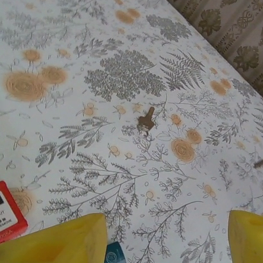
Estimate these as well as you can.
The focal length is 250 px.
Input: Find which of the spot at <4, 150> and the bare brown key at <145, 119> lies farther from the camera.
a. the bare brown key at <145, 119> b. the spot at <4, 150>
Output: a
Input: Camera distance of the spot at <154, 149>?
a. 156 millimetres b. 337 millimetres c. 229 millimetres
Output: b
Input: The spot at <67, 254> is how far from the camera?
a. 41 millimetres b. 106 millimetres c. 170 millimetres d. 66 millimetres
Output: d
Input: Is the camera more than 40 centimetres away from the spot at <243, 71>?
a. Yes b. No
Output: a
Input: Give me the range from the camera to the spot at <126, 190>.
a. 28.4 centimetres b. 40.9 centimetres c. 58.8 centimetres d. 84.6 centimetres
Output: a
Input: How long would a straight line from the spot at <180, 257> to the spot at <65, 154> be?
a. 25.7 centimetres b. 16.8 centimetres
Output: b
